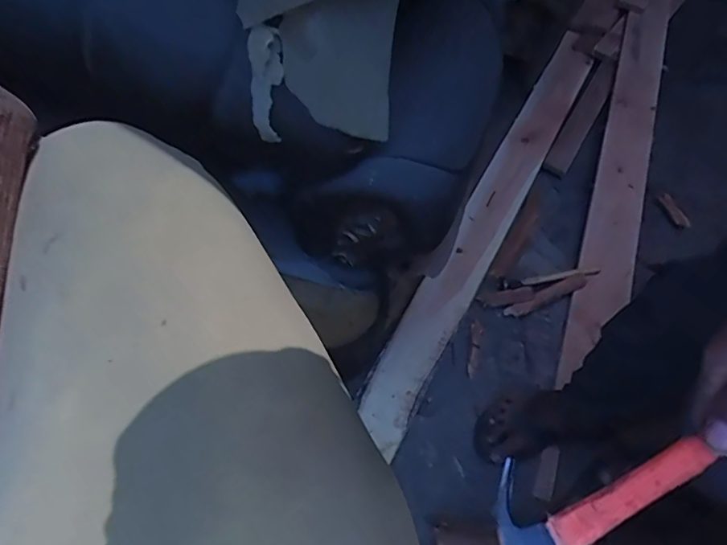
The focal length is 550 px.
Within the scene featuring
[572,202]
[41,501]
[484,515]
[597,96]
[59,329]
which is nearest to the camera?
[41,501]

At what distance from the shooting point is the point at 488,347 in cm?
114.9

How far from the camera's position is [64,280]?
1.515 ft

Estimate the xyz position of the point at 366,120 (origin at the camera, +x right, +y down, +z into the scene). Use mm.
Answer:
(3, -183, 668)

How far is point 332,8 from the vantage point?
22.49 inches

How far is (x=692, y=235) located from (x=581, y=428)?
65.9cm

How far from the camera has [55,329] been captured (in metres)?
0.45

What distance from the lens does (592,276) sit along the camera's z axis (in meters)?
1.22

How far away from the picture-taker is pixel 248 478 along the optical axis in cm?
35.5

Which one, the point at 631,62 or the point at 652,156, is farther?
the point at 631,62

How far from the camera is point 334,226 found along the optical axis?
0.78 metres

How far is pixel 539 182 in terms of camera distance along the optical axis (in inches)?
56.02

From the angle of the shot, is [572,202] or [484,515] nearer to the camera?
[484,515]

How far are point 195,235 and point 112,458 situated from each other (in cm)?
18.5

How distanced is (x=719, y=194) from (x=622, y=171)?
252 millimetres

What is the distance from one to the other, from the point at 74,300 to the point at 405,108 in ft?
1.47

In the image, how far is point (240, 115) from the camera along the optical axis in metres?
0.70

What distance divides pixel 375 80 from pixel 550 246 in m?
0.81

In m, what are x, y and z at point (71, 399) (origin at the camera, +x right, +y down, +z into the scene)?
(-0.218, 0.094, 0.413)

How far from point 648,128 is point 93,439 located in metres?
1.55

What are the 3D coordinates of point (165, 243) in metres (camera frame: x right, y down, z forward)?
(-0.164, -0.024, 0.458)

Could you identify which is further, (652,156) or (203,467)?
(652,156)

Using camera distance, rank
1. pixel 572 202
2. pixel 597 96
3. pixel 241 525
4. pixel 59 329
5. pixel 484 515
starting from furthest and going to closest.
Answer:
pixel 597 96 → pixel 572 202 → pixel 484 515 → pixel 59 329 → pixel 241 525
